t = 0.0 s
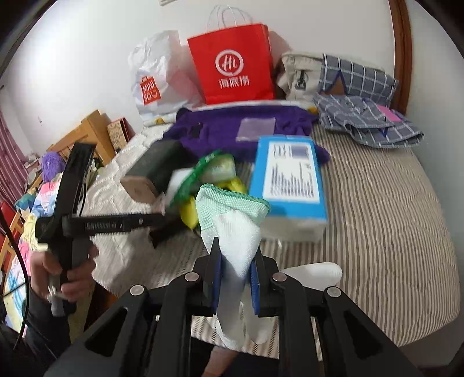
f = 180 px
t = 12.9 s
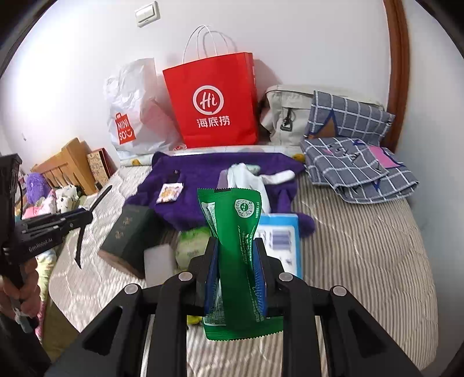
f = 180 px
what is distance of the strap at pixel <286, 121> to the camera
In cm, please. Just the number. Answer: 42.4
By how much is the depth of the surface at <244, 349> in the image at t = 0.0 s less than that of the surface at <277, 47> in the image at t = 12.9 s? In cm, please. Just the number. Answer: 22.7
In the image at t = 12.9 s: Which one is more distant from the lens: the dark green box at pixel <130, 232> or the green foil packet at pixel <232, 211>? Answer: dark green box
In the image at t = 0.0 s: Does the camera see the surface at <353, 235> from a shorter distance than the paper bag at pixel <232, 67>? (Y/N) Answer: Y
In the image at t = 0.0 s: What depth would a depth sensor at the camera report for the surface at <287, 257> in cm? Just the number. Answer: 20.4
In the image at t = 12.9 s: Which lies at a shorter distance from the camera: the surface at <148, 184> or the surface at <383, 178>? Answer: surface at <383, 178>
